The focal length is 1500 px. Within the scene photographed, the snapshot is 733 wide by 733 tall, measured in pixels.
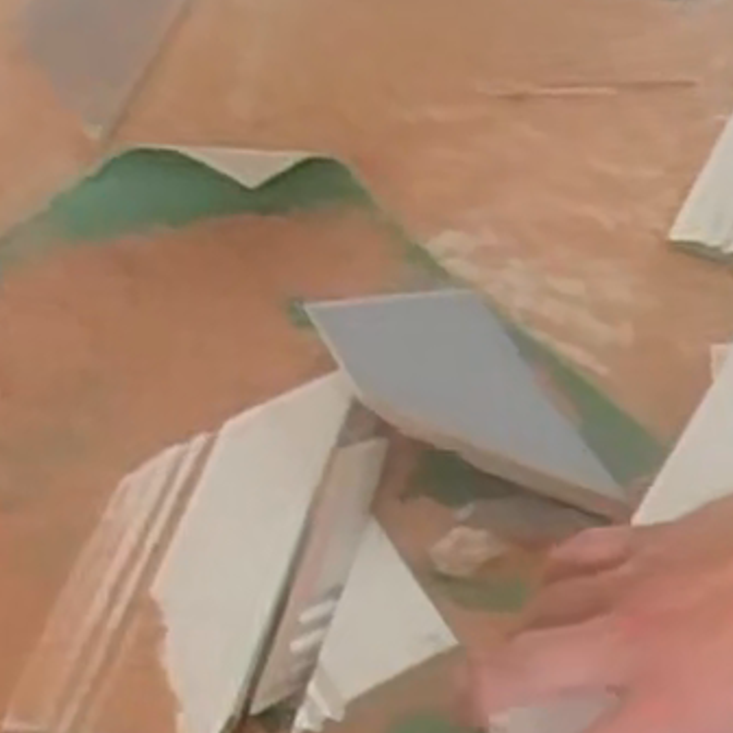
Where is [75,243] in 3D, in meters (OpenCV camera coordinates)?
(-0.165, -0.070, 0.870)

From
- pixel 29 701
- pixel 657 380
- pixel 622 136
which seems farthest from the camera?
pixel 622 136

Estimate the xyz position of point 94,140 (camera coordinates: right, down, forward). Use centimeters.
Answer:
(-17.2, -14.4, 97.6)

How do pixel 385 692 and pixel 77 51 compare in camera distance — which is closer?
pixel 385 692

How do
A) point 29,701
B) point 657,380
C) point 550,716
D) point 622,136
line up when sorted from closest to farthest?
point 550,716 → point 29,701 → point 657,380 → point 622,136

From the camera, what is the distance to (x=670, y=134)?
940 millimetres

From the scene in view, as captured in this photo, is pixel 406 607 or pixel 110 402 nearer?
pixel 406 607

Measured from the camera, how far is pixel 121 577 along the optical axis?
70.3 cm

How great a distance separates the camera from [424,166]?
0.92m

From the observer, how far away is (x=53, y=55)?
1.00m

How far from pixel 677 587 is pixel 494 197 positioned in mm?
442

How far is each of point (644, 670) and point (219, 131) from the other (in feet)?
1.92

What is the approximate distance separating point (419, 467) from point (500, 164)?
251 mm

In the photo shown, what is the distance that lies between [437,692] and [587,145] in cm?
40.3

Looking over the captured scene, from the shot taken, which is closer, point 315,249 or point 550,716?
point 550,716

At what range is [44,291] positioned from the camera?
857 millimetres

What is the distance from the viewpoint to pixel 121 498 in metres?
0.74

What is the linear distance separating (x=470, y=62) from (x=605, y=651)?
55.1cm

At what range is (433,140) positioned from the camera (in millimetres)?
937

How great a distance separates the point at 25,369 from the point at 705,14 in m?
0.51

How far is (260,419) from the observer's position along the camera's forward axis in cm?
75.6

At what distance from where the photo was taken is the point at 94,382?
81.8 cm

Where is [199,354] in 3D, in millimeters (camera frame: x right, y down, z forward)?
(-91, -6, 831)
